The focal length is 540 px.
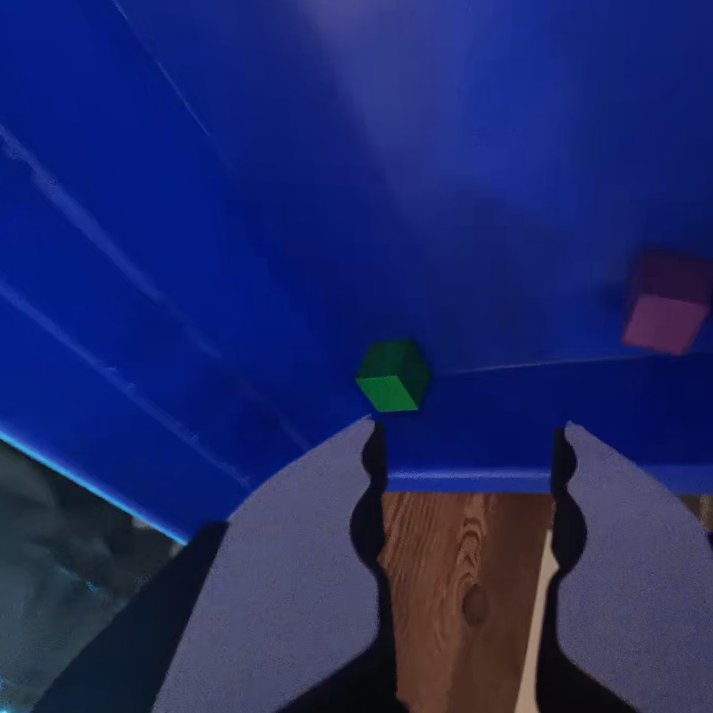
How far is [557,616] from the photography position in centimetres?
6.6

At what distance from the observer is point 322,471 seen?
0.348ft

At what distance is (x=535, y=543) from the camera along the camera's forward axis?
0.50 metres

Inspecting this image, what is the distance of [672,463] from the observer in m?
0.15

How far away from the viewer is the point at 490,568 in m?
0.41

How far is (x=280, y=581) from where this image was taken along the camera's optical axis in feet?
0.26

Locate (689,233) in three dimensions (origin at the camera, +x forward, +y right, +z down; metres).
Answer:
(0.148, 0.094, -0.034)

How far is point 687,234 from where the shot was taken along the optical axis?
0.485ft

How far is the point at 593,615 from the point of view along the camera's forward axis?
6.5 cm

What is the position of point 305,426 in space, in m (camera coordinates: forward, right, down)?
(0.211, -0.018, 0.029)

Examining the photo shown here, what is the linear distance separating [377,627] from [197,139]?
15.9 cm

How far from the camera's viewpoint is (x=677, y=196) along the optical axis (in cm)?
14.3

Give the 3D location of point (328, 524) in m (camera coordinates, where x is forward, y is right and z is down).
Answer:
(0.091, -0.004, 0.029)
